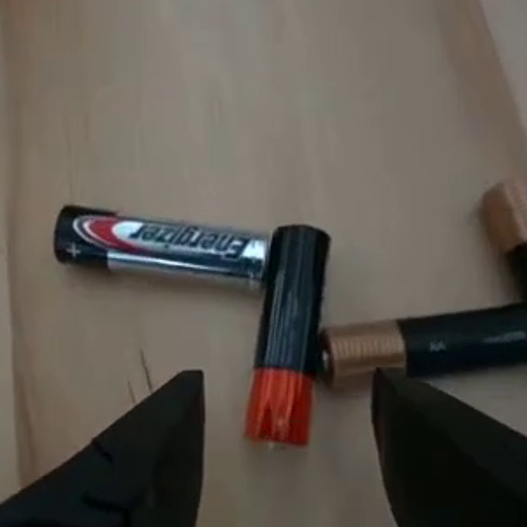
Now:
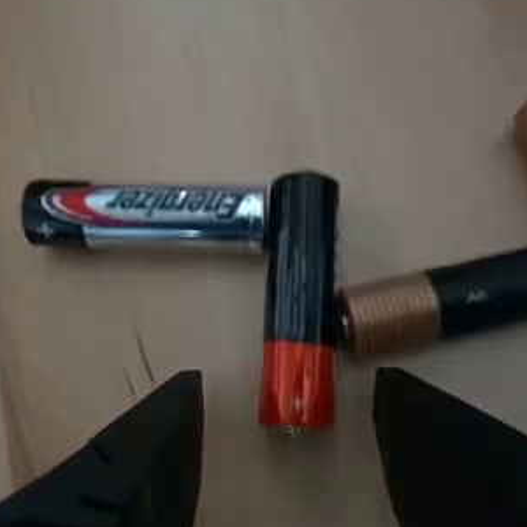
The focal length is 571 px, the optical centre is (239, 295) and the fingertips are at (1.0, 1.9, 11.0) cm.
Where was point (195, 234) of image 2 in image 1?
[204, 269]
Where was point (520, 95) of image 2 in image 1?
[488, 180]
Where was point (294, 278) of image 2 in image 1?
[286, 315]
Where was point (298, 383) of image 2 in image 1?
[281, 405]
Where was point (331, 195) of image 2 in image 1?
[323, 247]
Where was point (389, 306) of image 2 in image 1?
[363, 346]
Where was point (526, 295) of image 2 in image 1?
[479, 350]
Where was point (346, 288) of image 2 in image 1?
[329, 328]
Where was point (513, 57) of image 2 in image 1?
[485, 146]
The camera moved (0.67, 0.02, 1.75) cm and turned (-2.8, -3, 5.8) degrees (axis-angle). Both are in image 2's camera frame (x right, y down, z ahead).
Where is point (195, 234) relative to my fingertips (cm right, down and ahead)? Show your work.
Same point in image 1: (204, 269)
Lens distortion: small
Corrected for the turn = (204, 269) rotated by (2.8, 3, -5.8) degrees = (230, 243)
Disparity in x = 230 - 195 = 35 px
Pixels from centre = 230 - 239 = -9 px
Depth = (focal length × move right - pixels from centre × move ahead) / disparity = (571 × 0.67 - (-9) × 1.75) / 35 = (382.57 - (-15.75)) / 35 = 398.32 / 35 = 11.4 cm
Right of the camera = (x - centre x) × depth / focal length = (195 - 239) × 11.4 / 571 = -0.9 cm
Down from the camera = (y - centre y) × depth / focal length = (234 - 295) × 11.4 / 571 = -1.2 cm
From the fingertips = (right, down, depth) - fingertips = (-0.9, -1.2, 11.4) - (1.0, 1.9, 11.0) = (-1.9, -3.1, 0.4) cm
Would closing now pinch that exact spot? no
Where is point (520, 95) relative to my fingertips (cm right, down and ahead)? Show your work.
Same point in image 1: (488, 180)
Lens distortion: small
Corrected for the turn = (488, 180) rotated by (2.8, 3, -5.8) degrees = (513, 120)
Disparity in y = 120 - 95 = 25 px
Pixels from centre = 120 - 295 = -175 px
Depth = (focal length × move down - pixels from centre × move ahead) / disparity = (571 × 0.02 - (-175) × 1.75) / 25 = (11.42 - (-306.25)) / 25 = 317.67 / 25 = 12.7 cm
Right of the camera = (x - centre x) × depth / focal length = (520 - 239) × 12.7 / 571 = 6.2 cm
Down from the camera = (y - centre y) × depth / focal length = (95 - 295) × 12.7 / 571 = -4.4 cm
From the fingertips = (right, down, depth) - fingertips = (6.2, -4.4, 12.7) - (1.0, 1.9, 11.0) = (5.2, -6.3, 1.7) cm
Would closing now pinch that exact spot? no
